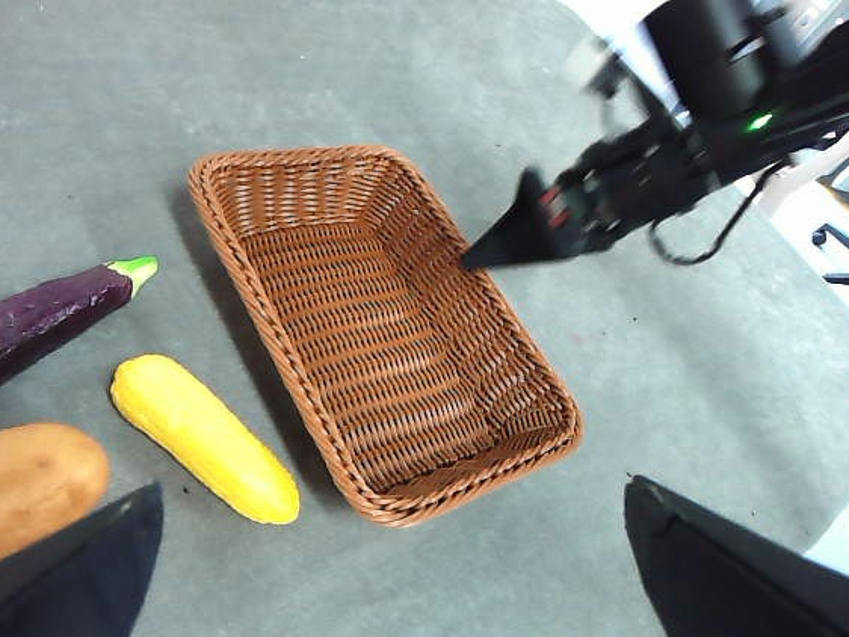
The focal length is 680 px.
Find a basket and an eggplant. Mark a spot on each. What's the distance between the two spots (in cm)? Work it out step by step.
Basket: pixel (382, 325), depth ≈ 53.5 cm
Eggplant: pixel (8, 337), depth ≈ 38.5 cm
Offset in the image plane ≈ 20.6 cm
Depth offset = 53.5 − 38.5 = 15.0 cm
Distance = √(offset in the image plane² + depth offset²) = √(20.6² + 15.0²) = 25.5 cm
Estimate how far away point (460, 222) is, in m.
0.658
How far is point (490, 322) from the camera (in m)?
0.521
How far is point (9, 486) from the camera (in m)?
0.321
